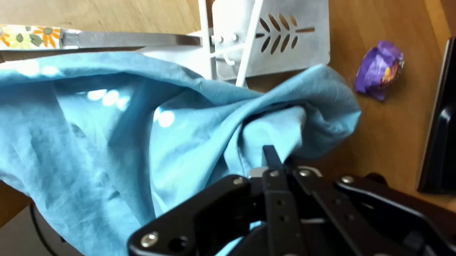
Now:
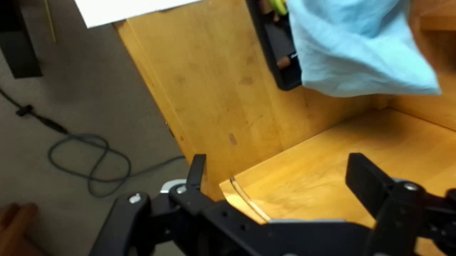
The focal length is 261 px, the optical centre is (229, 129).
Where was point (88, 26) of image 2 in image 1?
out of view
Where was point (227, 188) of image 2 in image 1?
out of view
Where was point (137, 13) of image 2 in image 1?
out of view
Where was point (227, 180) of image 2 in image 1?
out of view
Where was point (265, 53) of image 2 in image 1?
out of view
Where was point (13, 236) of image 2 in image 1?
out of view
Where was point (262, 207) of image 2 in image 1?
out of view
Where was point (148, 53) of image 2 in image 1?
out of view
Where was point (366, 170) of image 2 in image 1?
on the gripper
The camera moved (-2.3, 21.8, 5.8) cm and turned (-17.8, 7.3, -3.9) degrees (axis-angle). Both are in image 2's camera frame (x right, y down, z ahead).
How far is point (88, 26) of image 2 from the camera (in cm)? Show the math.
Match in image 1: out of view, so can't triangulate
Estimated depth: about 25.7 cm
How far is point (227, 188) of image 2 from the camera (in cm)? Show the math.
Match in image 1: out of view, so can't triangulate
Estimated depth: about 36.8 cm
